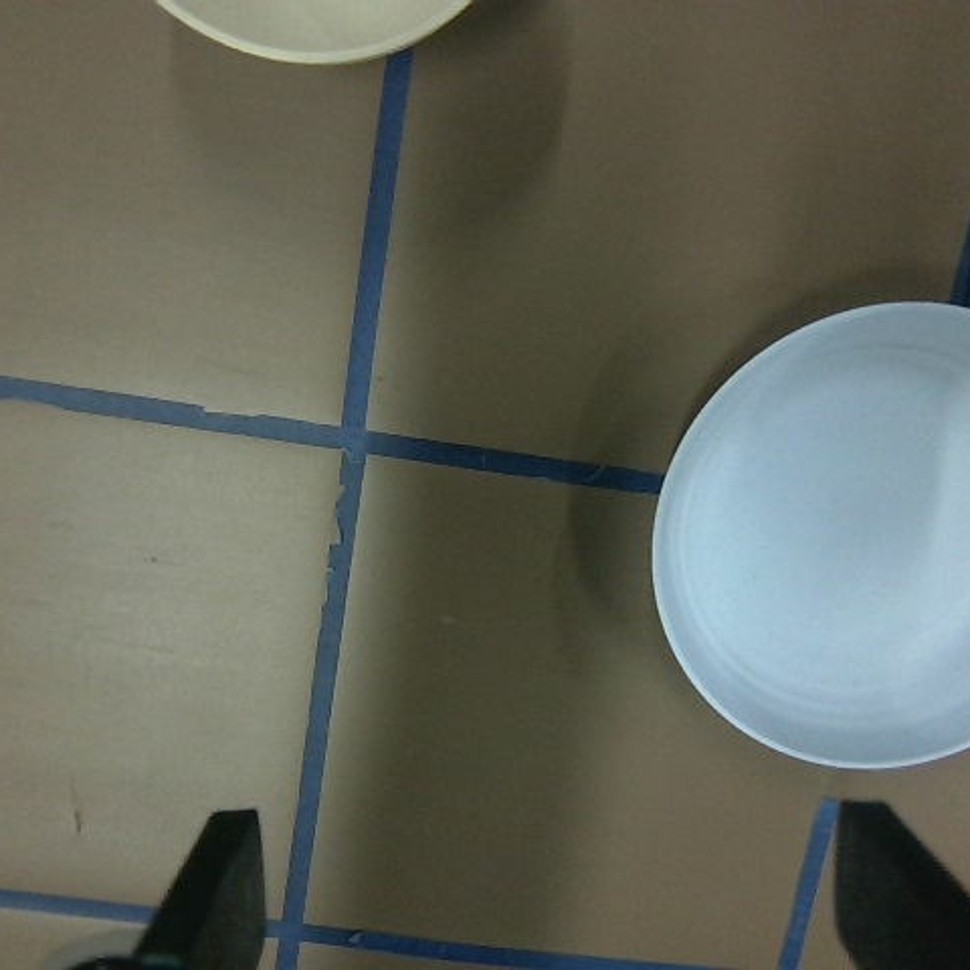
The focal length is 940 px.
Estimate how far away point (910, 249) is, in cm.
39.1
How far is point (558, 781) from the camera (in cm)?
43.5
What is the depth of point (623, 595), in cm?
41.8
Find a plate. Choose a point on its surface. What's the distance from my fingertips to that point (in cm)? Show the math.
Where the fingertips would meet: pixel (542, 824), depth ~ 16.0 cm
Plate: pixel (880, 534), depth ~ 41.5 cm
Ahead = object depth - fingertip depth = 41.5 - 16.0 = 25.5 cm
Right of the fingertips ~ 16.9 cm
Down from the fingertips ~ -3.7 cm
Distance = sqrt(ahead**2 + right**2 + down**2) = sqrt(25.5**2 + 16.9**2 + (-3.7)**2) = 30.8 cm
